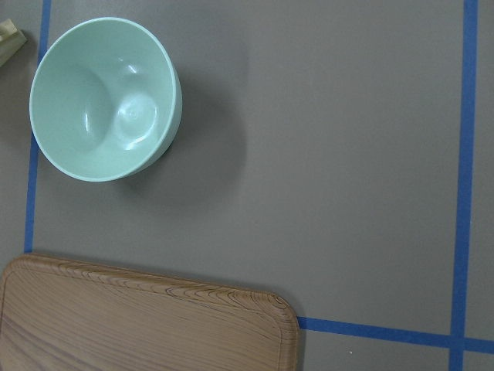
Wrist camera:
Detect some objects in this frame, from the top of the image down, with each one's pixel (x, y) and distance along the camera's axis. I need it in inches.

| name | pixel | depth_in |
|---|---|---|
| beige plastic object | [11, 39] | 14.4 |
| light green bowl | [106, 101] | 13.6 |
| brown wooden tray | [56, 314] | 13.4 |

